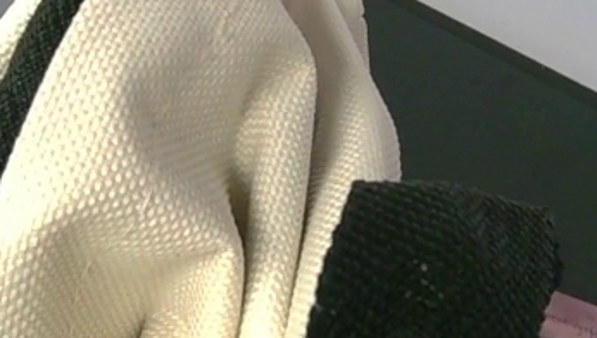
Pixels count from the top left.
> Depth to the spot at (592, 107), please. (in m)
0.635 meters
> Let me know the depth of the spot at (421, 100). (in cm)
64.3 centimeters
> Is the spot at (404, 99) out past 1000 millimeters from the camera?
no
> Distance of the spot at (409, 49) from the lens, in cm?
69.4 centimeters
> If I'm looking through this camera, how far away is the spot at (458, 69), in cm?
67.1 centimeters
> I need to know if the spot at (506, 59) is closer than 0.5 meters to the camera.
no
